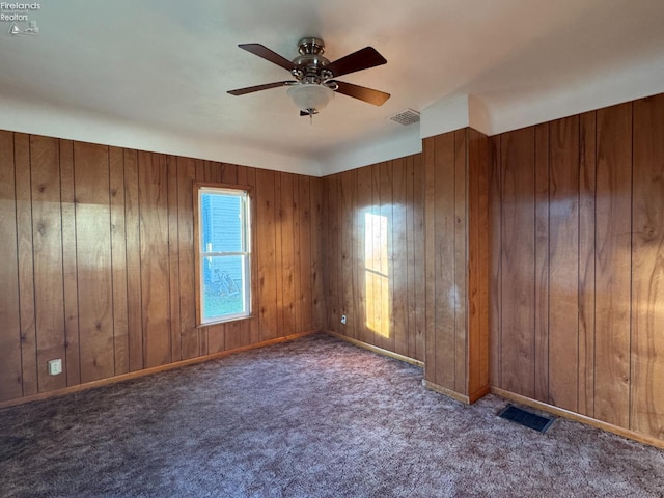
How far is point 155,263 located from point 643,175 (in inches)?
164

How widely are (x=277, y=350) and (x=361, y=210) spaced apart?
2050 millimetres

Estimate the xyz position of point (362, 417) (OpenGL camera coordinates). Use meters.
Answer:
(0.23, -1.28, -2.43)

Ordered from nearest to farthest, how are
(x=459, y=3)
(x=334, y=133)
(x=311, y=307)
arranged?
(x=459, y=3), (x=334, y=133), (x=311, y=307)

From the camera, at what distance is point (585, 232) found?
2324 millimetres

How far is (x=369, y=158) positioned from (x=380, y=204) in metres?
0.62

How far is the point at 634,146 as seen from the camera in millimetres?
2127

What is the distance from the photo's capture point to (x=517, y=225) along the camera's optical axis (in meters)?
2.65

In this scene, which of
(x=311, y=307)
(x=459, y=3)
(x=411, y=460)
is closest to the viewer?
(x=459, y=3)

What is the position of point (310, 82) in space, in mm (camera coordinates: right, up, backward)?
(-121, 944, -1810)

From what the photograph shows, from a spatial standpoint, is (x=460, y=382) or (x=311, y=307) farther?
(x=311, y=307)

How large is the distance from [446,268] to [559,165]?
3.75ft

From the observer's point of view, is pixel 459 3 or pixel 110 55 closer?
pixel 459 3

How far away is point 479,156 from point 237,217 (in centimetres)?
280

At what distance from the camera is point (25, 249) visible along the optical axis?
2719 mm

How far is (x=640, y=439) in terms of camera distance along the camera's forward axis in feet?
6.87

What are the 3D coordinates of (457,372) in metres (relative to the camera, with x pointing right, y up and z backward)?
(1.05, -1.04, -2.67)

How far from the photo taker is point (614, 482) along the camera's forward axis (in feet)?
5.74

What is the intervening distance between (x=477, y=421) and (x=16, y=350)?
3764 millimetres

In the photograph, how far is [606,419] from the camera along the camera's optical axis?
2240mm

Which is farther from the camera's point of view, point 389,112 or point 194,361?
point 194,361

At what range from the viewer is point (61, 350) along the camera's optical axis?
287 centimetres

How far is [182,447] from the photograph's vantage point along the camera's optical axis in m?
2.09
